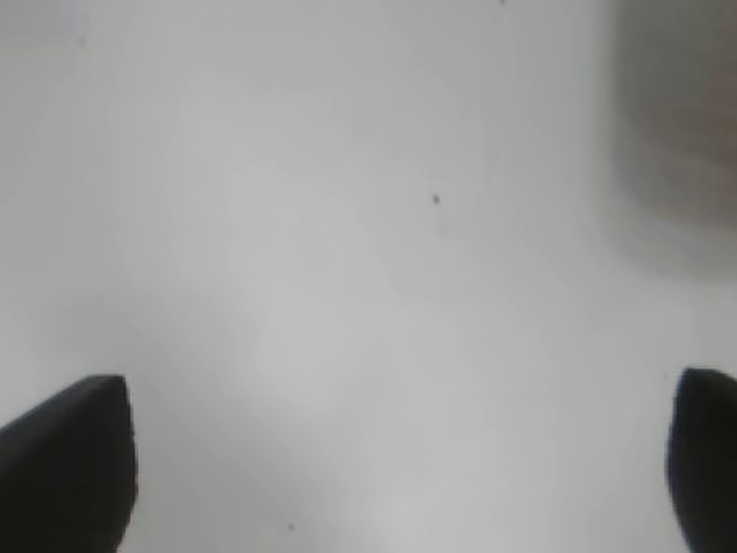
what is distance of point [698, 107] to the camera Its depth is about 0.315m.
Say whether point [100, 201] is located less than 0.5m from the camera that shot this. (Y/N) Y
Depth of point [437, 15] from the viewer? 0.309m or so.
From the camera's point of view, is point [92, 518] or point [404, 482] farther away? Probably point [404, 482].
Does the gap between the lens and point [237, 251] exceed 0.1m? (Y/N) Y
Tell me the distance from the camera to point [316, 502]. It's 0.362m away.
